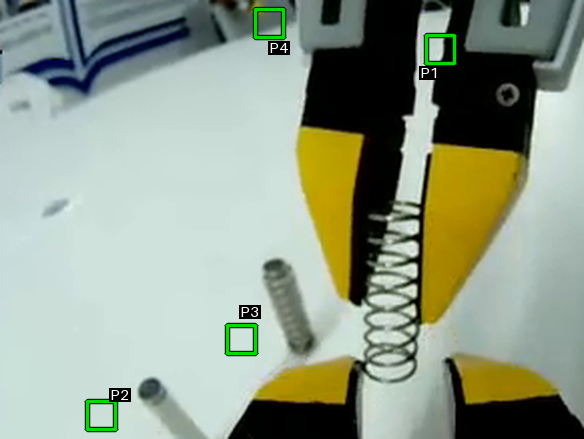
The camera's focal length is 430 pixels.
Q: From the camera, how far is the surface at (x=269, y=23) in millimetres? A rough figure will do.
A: From the lens, the surface at (x=269, y=23) is about 1505 millimeters away.
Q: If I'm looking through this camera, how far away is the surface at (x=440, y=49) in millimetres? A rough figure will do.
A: Judging by eye, the surface at (x=440, y=49) is 742 millimeters from the camera.
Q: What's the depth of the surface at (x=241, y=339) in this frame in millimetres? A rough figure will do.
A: In this image, the depth of the surface at (x=241, y=339) is roughly 239 millimeters.
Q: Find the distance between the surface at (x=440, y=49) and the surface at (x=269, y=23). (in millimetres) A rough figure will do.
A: The distance from the surface at (x=440, y=49) to the surface at (x=269, y=23) is 949 millimeters.
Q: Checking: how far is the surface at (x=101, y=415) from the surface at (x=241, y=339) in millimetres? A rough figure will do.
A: As the crow flies, the surface at (x=101, y=415) to the surface at (x=241, y=339) is 98 millimeters.
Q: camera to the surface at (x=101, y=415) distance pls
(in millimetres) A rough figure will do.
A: The camera sees the surface at (x=101, y=415) at a depth of 205 millimeters.
